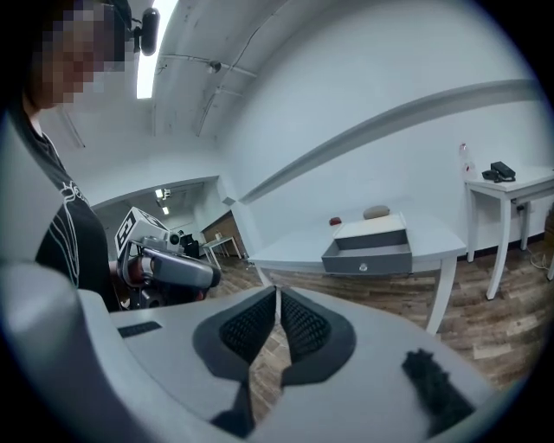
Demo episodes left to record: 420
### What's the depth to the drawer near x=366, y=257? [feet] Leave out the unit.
0.9

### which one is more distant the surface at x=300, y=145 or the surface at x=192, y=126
surface at x=192, y=126

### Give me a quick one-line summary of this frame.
A fisheye view past gripper jaws in a white-walled room, with a grey drawer-like box on a white table ahead, a person in a dark top on the left and another small table on the right.

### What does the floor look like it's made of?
It looks like wood or wood-effect planks.

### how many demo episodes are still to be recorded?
420 episodes

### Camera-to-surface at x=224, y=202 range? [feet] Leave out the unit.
8.5

